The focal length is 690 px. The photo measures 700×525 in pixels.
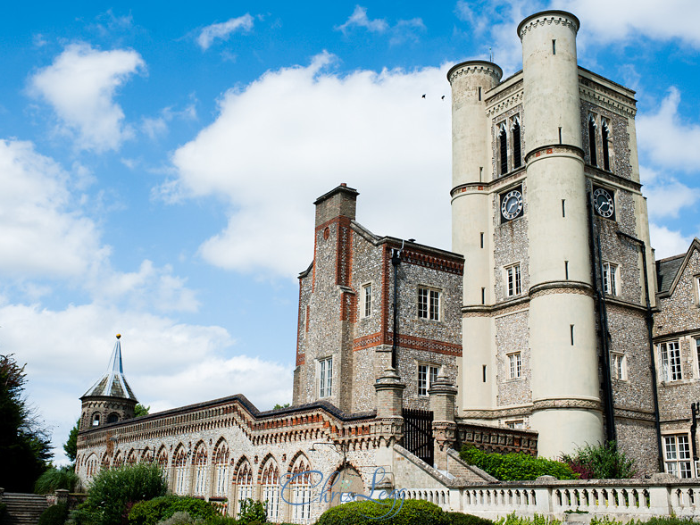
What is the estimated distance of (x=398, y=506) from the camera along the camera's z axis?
17420 millimetres

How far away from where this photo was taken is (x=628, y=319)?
108 ft

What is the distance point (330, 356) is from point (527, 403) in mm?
9204

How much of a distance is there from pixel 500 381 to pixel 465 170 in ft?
37.1

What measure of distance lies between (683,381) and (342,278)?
16.4 metres

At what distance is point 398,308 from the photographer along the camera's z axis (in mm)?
31421

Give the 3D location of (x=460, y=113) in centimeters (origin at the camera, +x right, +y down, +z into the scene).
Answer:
(610, -822, 3804)

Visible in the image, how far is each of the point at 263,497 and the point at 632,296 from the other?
19.7m

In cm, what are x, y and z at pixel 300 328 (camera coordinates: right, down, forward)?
(-269, 356, 3726)

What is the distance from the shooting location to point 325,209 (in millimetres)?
35576

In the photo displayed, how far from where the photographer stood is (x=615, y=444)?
29.8m

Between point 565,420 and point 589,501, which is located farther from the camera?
point 565,420

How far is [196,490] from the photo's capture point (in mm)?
34483

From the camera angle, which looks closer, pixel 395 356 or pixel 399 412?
pixel 399 412

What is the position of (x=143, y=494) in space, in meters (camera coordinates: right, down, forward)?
(-9.43, 10.57, 31.29)

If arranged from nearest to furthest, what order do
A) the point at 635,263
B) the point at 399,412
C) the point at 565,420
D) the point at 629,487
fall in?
the point at 629,487
the point at 399,412
the point at 565,420
the point at 635,263

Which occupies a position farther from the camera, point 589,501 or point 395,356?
point 395,356

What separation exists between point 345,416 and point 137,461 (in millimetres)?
22389

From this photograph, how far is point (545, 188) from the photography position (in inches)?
1261

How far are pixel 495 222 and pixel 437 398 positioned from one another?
1415cm

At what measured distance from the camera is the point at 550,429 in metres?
28.9

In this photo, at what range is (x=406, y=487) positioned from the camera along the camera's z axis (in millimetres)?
21804

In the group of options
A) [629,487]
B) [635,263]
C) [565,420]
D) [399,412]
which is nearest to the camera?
[629,487]
